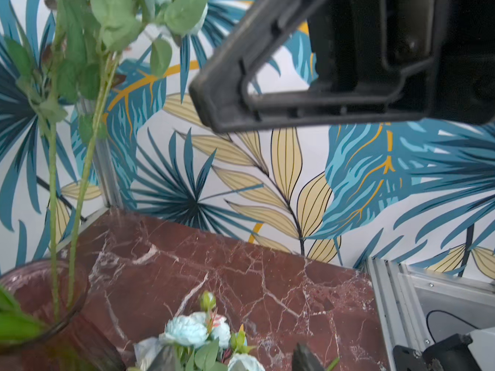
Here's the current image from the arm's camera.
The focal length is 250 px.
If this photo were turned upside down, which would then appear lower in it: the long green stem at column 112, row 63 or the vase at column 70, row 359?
the long green stem
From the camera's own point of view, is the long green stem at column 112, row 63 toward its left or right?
left
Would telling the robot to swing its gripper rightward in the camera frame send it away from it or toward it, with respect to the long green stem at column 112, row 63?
away from it
